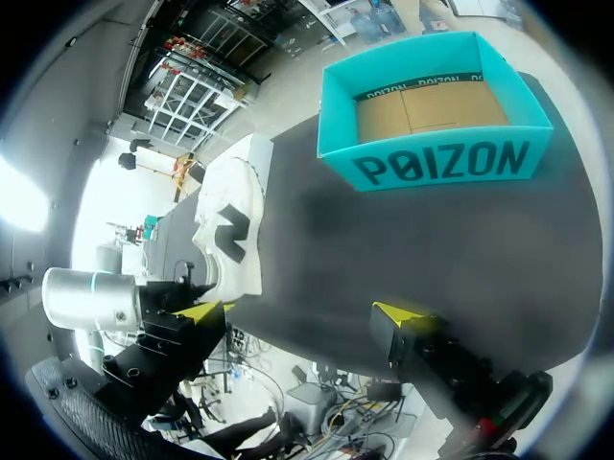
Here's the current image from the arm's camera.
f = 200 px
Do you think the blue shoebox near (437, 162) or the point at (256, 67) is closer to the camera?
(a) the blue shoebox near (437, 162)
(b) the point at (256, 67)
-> a
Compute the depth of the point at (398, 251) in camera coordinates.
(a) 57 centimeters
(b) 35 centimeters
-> b
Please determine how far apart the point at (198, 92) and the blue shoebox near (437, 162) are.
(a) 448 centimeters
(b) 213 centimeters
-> a
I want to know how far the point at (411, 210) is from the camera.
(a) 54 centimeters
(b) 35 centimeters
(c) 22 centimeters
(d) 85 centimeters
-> b
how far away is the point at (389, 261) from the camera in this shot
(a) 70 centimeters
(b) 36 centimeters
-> b
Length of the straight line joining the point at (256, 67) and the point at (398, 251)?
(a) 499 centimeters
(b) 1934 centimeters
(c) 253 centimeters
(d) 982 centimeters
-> a
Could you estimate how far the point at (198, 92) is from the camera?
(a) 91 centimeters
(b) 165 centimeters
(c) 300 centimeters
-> c
